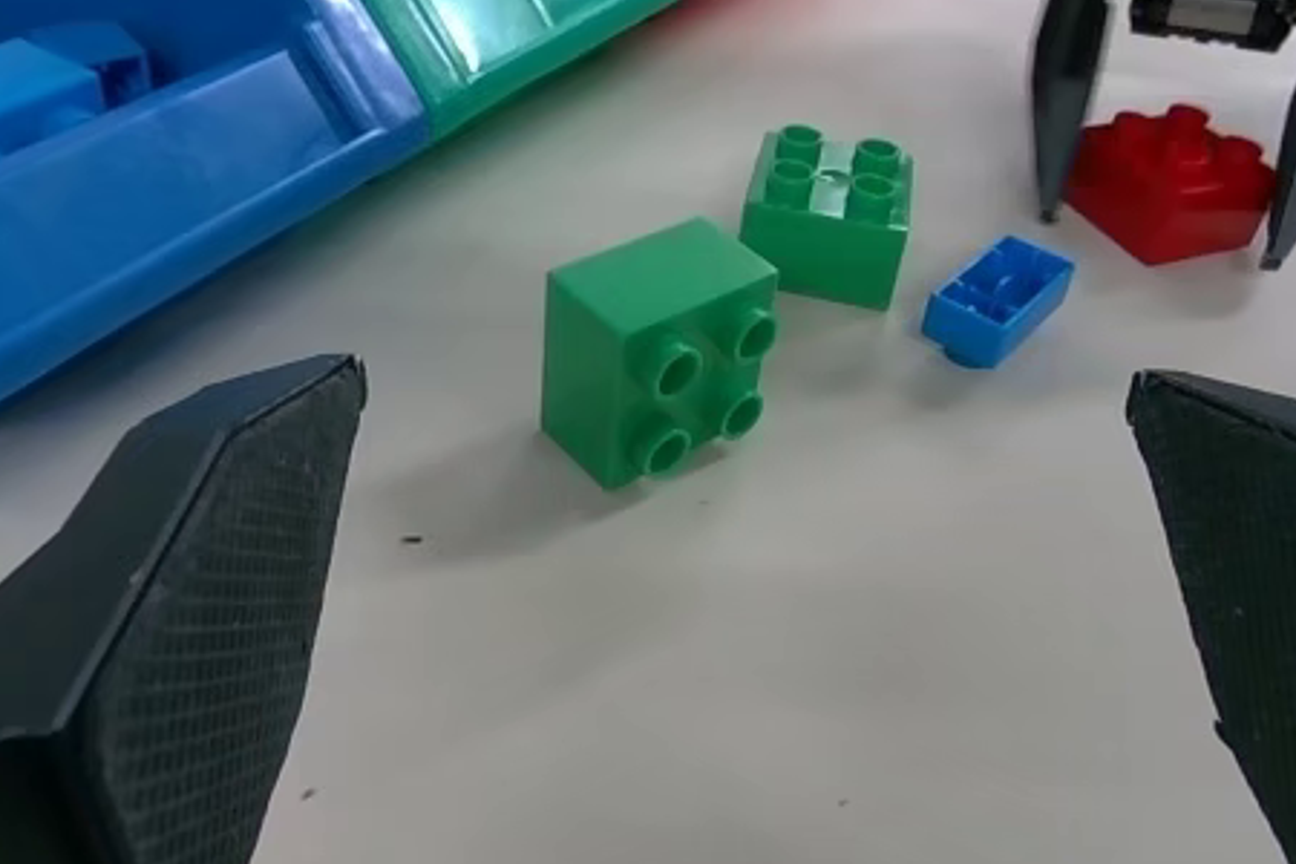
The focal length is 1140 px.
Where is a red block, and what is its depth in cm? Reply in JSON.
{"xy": [1170, 182], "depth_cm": 23.8}
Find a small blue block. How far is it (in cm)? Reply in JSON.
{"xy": [997, 295], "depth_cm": 21.4}
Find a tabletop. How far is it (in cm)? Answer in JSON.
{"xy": [902, 588], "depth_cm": 16.6}
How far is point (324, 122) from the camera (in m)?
0.188
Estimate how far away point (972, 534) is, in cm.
17.6
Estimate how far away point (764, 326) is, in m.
0.175
